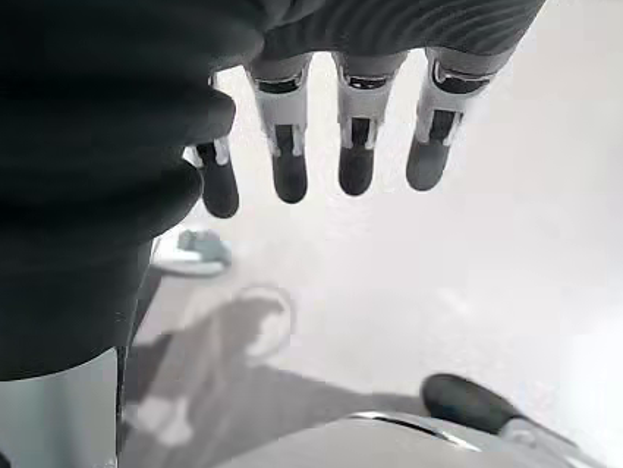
Quick one: depth of the spot at pixel column 25, row 104? Report lengths in cm. about 4.0 cm
Can you estimate how far the spot at pixel column 122, row 94 is from the spot at pixel column 47, row 324? Report lengths in cm. about 2.8 cm
Find the depth of the spot at pixel column 27, row 213. Report lengths in cm. about 4.5 cm
Estimate how far from the lens the spot at pixel column 3, row 156 is. Report lengths in cm. about 4.2 cm
what is distance of the spot at pixel column 122, row 94 to the camera
Report lengths in cm. about 4.5 cm
Determine whether the spot at pixel column 13, row 326 is positioned at a distance of less than 10 cm from the camera. Return a boolean. true
The spot at pixel column 47, row 324 is less than 4.1 cm from camera, true? Return a boolean. false
Distance of the spot at pixel column 76, row 71 from the lens? Report lengths in cm. about 4.2 cm
